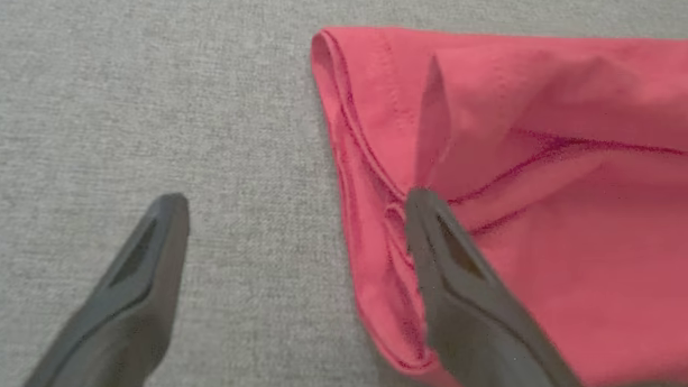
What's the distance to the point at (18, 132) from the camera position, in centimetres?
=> 14.0 cm
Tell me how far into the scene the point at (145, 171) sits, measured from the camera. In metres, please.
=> 0.142 m
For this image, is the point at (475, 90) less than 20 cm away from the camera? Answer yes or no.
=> Yes
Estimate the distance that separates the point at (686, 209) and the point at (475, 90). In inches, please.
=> 3.5 in
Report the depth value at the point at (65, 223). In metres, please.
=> 0.129 m
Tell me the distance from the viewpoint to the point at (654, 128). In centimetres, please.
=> 14.6 cm
